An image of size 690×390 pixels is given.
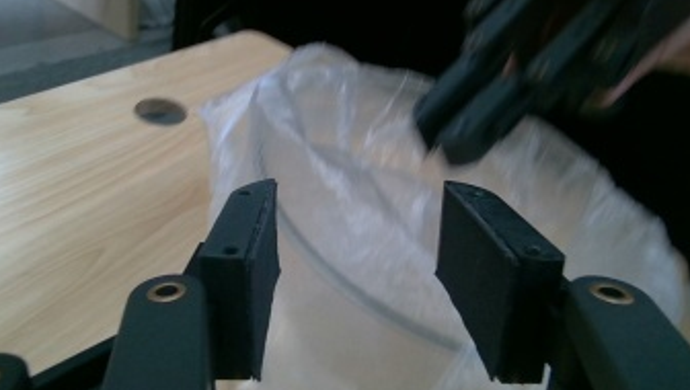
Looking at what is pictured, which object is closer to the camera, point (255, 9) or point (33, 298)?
point (33, 298)

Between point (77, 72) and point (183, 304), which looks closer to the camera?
point (183, 304)

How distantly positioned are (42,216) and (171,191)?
0.090 m

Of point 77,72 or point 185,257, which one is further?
point 77,72

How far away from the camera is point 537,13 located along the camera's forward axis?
205 millimetres

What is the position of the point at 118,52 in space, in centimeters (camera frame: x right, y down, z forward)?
(-91.1, -57.3, 172.8)

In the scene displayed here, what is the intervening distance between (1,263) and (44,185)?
7.4 cm

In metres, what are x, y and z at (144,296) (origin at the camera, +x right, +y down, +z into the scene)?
(-0.031, 0.016, 0.068)

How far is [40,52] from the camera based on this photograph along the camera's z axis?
157.4cm

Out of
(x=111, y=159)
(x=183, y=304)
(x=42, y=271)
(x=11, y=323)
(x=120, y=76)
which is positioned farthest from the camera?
(x=120, y=76)

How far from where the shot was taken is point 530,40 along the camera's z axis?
0.211 metres

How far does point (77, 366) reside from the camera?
63 millimetres

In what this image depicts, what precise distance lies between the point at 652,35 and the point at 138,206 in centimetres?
31.9

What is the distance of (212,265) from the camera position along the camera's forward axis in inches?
2.90

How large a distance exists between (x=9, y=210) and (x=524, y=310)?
1.101ft

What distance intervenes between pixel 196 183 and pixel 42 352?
0.549 feet

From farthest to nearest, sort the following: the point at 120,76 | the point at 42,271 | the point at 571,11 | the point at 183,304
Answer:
the point at 120,76, the point at 42,271, the point at 571,11, the point at 183,304

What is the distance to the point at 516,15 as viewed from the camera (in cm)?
19.8

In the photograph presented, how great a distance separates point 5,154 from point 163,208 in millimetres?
128

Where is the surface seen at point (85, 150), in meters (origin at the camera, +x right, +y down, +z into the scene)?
(-0.213, -0.036, 0.353)

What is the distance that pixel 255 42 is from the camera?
60.1 cm

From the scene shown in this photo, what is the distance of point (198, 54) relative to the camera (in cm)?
53.0

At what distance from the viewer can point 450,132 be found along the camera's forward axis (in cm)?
17.5
